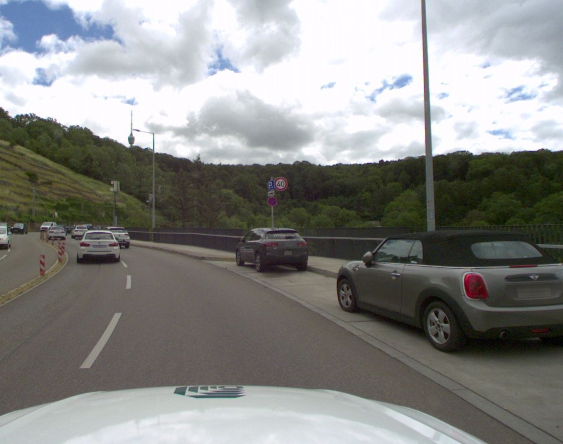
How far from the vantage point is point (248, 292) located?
976 cm

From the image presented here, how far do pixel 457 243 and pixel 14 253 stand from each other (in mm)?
25072

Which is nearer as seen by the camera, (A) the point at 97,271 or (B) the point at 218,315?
(B) the point at 218,315

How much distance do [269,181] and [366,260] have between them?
41.6ft

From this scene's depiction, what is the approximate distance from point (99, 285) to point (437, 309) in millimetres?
8328

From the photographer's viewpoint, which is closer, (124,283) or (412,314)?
(412,314)

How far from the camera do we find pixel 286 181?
19261mm

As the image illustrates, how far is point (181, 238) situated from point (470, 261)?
28259 mm

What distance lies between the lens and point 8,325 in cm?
611

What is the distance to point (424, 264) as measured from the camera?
19.6 feet

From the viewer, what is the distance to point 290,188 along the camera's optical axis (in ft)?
62.5

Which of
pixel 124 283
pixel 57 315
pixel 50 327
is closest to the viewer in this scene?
pixel 50 327

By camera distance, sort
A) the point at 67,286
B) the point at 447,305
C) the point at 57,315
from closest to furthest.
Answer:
1. the point at 447,305
2. the point at 57,315
3. the point at 67,286

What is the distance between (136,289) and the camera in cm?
994

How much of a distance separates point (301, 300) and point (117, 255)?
10.8 m

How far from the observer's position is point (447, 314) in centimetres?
542

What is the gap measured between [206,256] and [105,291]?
33.2 feet

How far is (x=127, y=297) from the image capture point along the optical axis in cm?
872

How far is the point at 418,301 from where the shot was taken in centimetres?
590

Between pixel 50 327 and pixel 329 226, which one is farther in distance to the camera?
pixel 329 226

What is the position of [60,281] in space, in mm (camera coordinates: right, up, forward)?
(-6375, -1700, 11232)

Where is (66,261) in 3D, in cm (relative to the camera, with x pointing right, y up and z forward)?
(-992, -178, 1800)

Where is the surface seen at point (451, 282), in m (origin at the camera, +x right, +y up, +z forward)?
(1.91, -0.70, 5.40)
